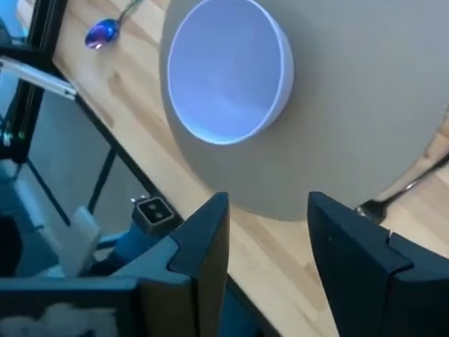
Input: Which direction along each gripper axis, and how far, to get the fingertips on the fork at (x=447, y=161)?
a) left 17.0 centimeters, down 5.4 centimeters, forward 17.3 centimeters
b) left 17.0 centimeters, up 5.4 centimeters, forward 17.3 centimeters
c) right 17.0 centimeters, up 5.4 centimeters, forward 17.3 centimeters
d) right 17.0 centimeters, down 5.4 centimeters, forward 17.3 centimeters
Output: d
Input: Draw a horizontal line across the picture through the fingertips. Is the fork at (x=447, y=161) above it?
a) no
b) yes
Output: b
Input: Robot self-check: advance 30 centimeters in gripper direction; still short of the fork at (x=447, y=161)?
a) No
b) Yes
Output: a
